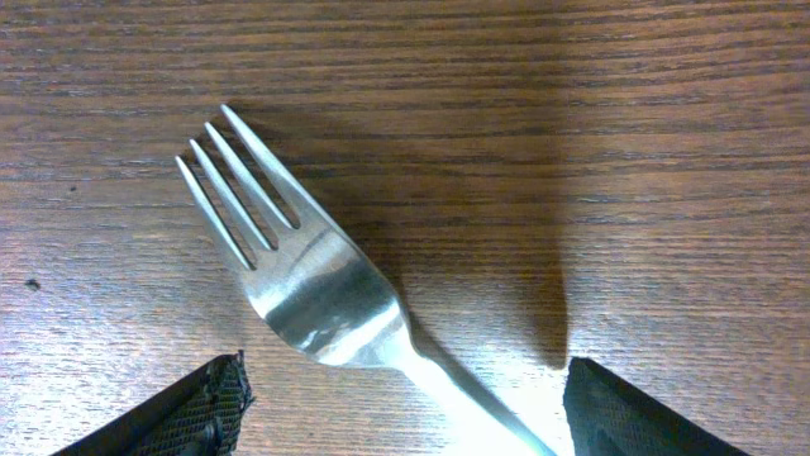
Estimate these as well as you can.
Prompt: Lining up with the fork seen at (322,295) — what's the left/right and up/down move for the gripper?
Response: 1.9 cm to the left, then 1.5 cm up

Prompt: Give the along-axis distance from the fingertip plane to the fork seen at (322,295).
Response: 1.0 cm

